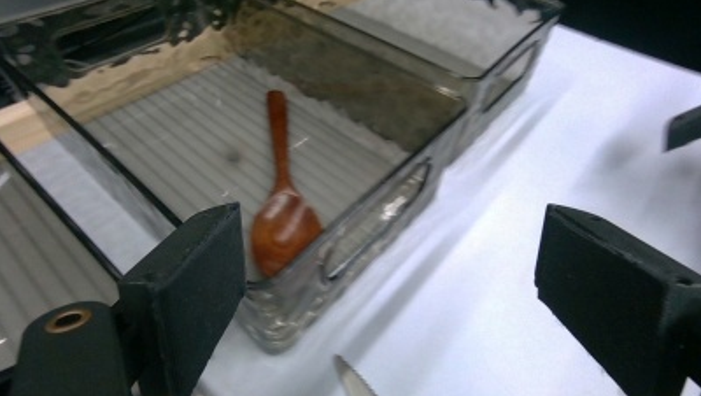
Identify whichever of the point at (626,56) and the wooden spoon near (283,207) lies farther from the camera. Probably the point at (626,56).
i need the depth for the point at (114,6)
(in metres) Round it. Somewhere near 0.28 metres.
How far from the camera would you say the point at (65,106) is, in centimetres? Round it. It's roughly 29 centimetres from the lens.
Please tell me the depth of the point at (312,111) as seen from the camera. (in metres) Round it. The point at (312,111) sits about 0.31 metres away.
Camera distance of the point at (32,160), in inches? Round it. The depth is 11 inches.
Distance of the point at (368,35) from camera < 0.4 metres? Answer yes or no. yes
